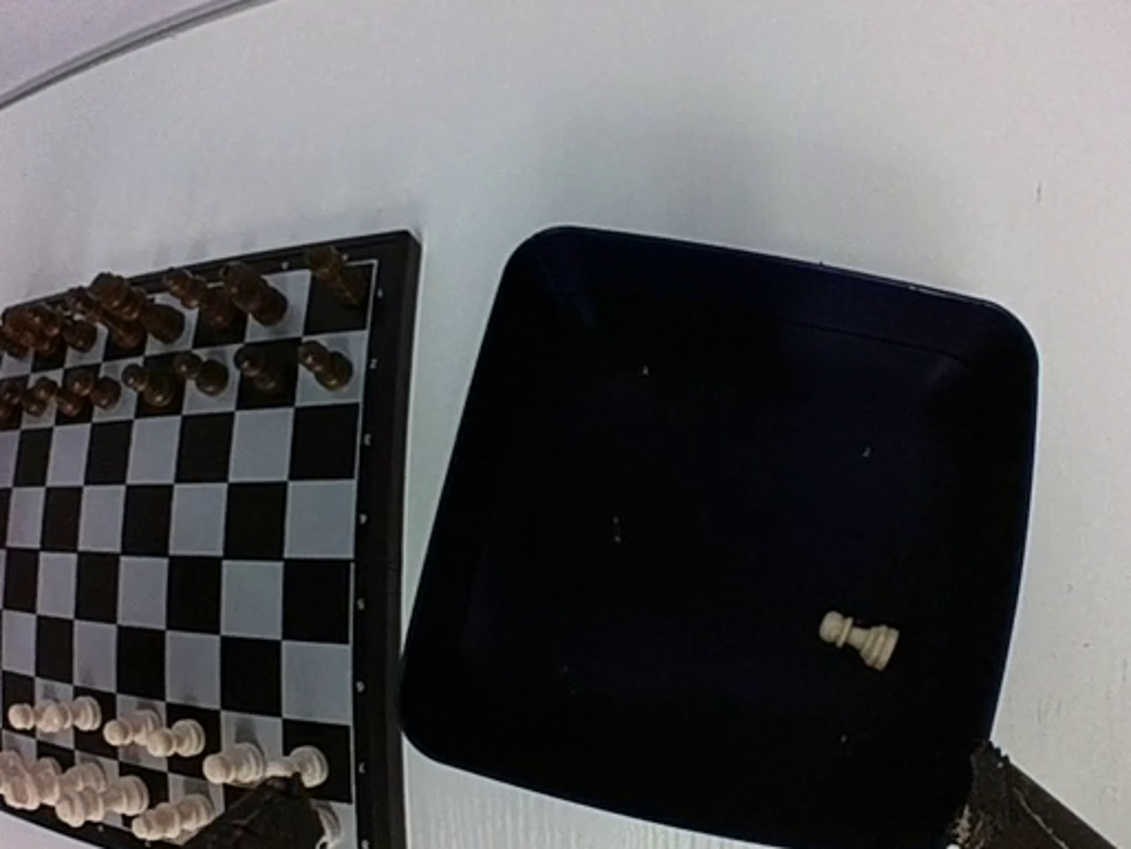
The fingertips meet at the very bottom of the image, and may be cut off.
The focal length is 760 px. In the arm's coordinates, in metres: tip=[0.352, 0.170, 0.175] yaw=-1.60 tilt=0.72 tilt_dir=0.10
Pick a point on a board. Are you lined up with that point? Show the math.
Board: pixel (186, 561)
Spot straight below the gripper: (692, 705)
Offset right in the image ≈ -0.213 m
Offset up in the image ≈ 0.052 m
Image right, in the arm's axes = (cos(yaw), sin(yaw)) = (cos(-1.60), sin(-1.60)) = (-0.029, -1.000)
Image up, in the arm's axes = (-sin(yaw), cos(yaw)) = (1.000, -0.029)
Move = offset right × image right + offset up × image up = -0.213 × (-0.029, -1.000) + 0.052 × (1.000, -0.029) = (0.058, 0.211) m
Target = tip + move = (0.352, 0.170) + (0.058, 0.211) = (0.410, 0.381) m
Distance to move = √(0.058² + 0.211²) = 0.219 m
Lined up (within 0.02 m)? 0.219 ≥ 0.02, so no
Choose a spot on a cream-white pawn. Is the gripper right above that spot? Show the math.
Cream-white pawn: pixel (878, 640)
Spot straight below the gripper: (692, 705)
Offset right in the image ≈ 0.066 m
Offset up in the image ≈ 0.021 m
Image right, in the arm's axes = (cos(yaw), sin(yaw)) = (cos(-1.60), sin(-1.60)) = (-0.029, -1.000)
Image up, in the arm's axes = (-sin(yaw), cos(yaw)) = (1.000, -0.029)
Move = offset right × image right + offset up × image up = 0.066 × (-0.029, -1.000) + 0.021 × (1.000, -0.029) = (0.019, -0.067) m
Target = tip + move = (0.352, 0.170) + (0.019, -0.067) = (0.371, 0.103) m
Distance to move = √(0.019² + (-0.067)²) = 0.070 m
Lined up (within 0.02 m)? 0.070 ≥ 0.02, so no
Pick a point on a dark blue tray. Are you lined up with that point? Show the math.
Dark blue tray: pixel (722, 446)
Spot straight below the gripper: (692, 705)
Offset right in the image ≈ 0.014 m
Offset up in the image ≈ 0.096 m
Image right, in the arm's axes = (cos(yaw), sin(yaw)) = (cos(-1.60), sin(-1.60)) = (-0.029, -1.000)
Image up, in the arm's axes = (-sin(yaw), cos(yaw)) = (1.000, -0.029)
Move = offset right × image right + offset up × image up = 0.014 × (-0.029, -1.000) + 0.096 × (1.000, -0.029) = (0.096, -0.017) m
Target = tip + move = (0.352, 0.170) + (0.096, -0.017) = (0.448, 0.153) m
Distance to move = √(0.096² + (-0.017)²) = 0.097 m
Lined up (within 0.02 m)? 0.097 ≥ 0.02, so no
